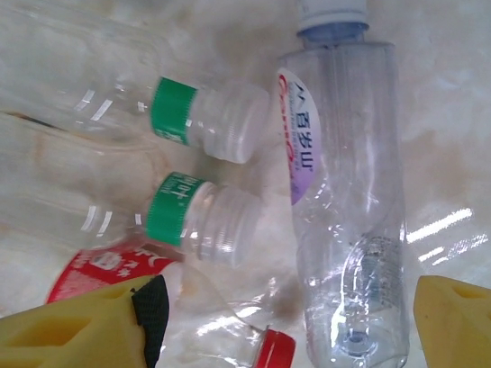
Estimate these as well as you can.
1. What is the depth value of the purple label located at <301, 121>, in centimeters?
Approximately 14.9 centimeters.
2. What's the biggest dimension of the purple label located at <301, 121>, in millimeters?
close to 48 millimeters
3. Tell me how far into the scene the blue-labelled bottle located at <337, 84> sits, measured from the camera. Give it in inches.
Close to 5.6 inches.
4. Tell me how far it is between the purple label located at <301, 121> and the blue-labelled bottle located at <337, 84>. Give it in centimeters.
~2.1 centimeters
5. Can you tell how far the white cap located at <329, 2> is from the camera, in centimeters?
It's about 14.9 centimeters away.
